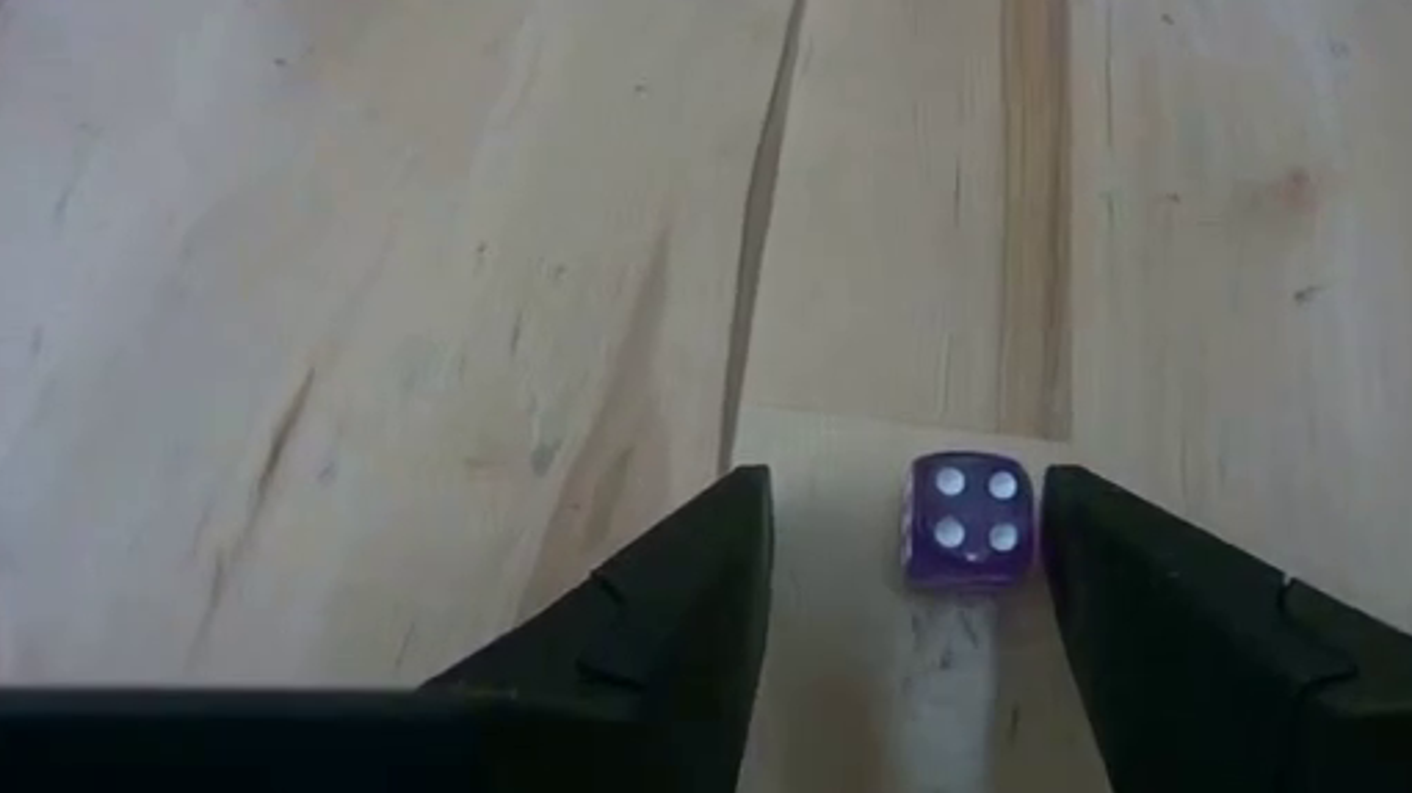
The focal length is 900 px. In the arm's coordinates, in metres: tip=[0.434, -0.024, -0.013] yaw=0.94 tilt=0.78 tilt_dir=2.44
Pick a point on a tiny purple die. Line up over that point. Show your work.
Tiny purple die: at (968, 490)
Where the gripper would land: (914, 497)
Error right in the image ~ 0.006 m
Error up in the image ~ 0.000 m
Image right, in the arm's axes = (cos(yaw), sin(yaw)) = (cos(0.94), sin(0.94)) = (0.590, 0.808)
Image up, in the arm's axes = (-sin(yaw), cos(yaw)) = (-0.808, 0.590)
Move = error right * image right + error up * image up = 0.006 * (0.590, 0.808) + 0.000 * (-0.808, 0.590) = (0.004, 0.005) m
New position = tip + move = (0.434, -0.024) + (0.004, 0.005) = (0.438, -0.019) m
Distance to move = sqrt(0.004**2 + 0.005**2) = 0.006 m
Lined up to begin with (within 0.02 m)? 0.006 < 0.02, so yes
